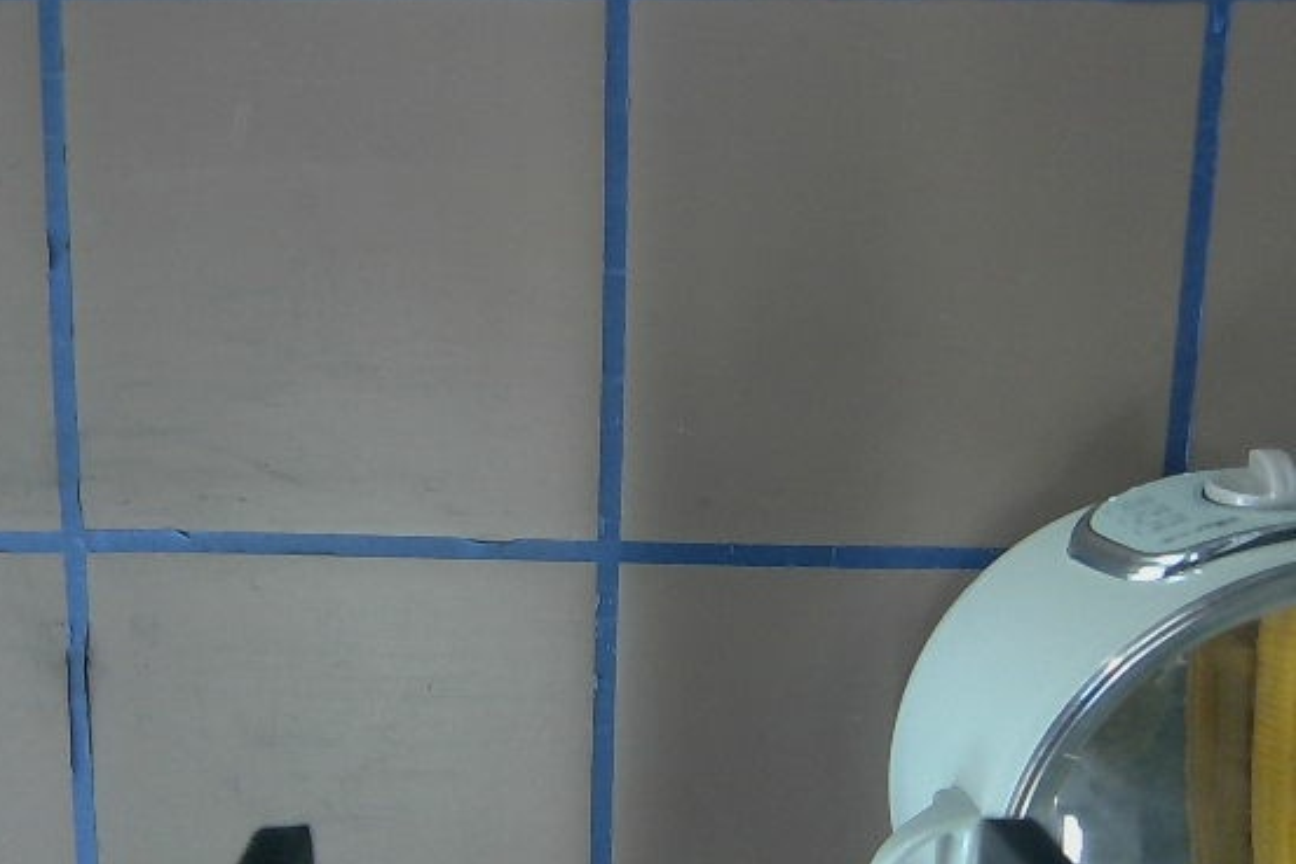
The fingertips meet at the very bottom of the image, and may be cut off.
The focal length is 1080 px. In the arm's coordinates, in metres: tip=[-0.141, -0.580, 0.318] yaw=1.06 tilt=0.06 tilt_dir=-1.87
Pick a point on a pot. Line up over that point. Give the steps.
Pot: at (1004, 677)
Spot straight below the gripper: (620, 504)
Gap right in the image ≈ 0.131 m
Gap up in the image ≈ -0.045 m
Image right, in the arm's axes = (cos(yaw), sin(yaw)) = (cos(1.06), sin(1.06)) = (0.489, 0.872)
Image up, in the arm's axes = (-sin(yaw), cos(yaw)) = (-0.872, 0.489)
Move = gap right × image right + gap up × image up = 0.131 × (0.489, 0.872) + (-0.045) × (-0.872, 0.489) = (0.103, 0.092) m
Goal = tip + move = (-0.141, -0.580) + (0.103, 0.092) = (-0.038, -0.488) m
Length of the move = √(0.103² + 0.092²) = 0.138 m
Lined up to begin with (within 0.02 m)? 0.138 ≥ 0.02, so no
